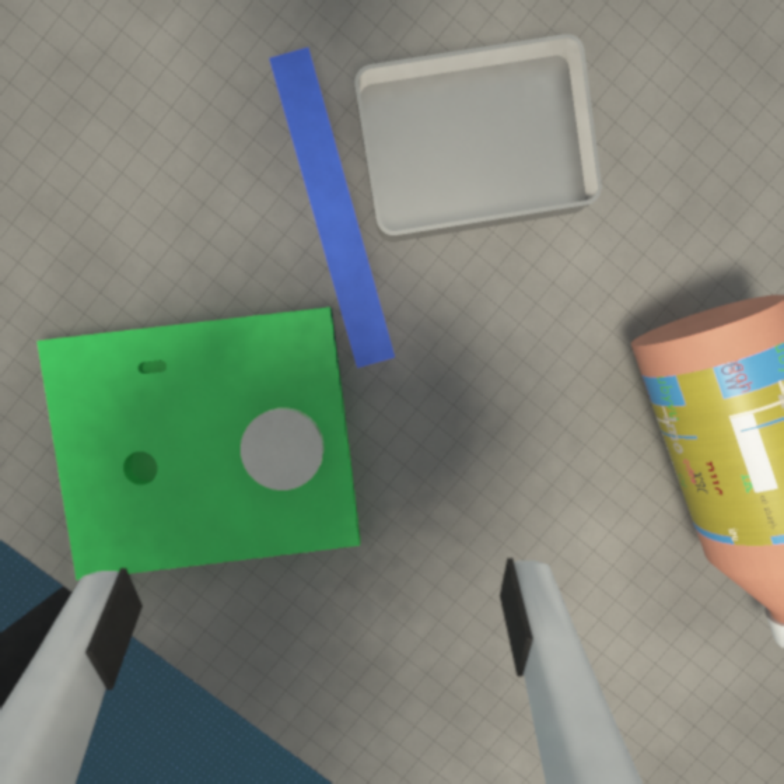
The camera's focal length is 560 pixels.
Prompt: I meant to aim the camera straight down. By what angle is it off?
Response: About 5°.

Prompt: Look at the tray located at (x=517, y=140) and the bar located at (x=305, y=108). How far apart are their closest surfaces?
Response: About 0.01 metres.

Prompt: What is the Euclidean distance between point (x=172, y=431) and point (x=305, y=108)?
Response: About 0.16 metres.

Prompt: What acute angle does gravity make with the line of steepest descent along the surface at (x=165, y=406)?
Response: About 90°.

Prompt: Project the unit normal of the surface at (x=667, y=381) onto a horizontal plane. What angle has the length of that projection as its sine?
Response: About 70°.

